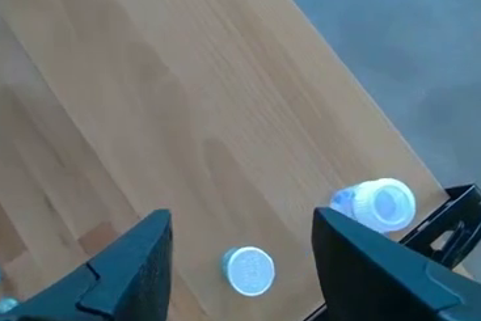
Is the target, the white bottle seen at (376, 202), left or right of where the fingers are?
Looks like right.

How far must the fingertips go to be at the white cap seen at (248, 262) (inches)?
Roughly 5.4 inches.

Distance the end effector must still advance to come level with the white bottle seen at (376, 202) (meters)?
Around 0.133 meters to go.

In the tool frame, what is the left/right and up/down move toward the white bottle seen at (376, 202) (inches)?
It's 3.6 inches right and 2.4 inches down.

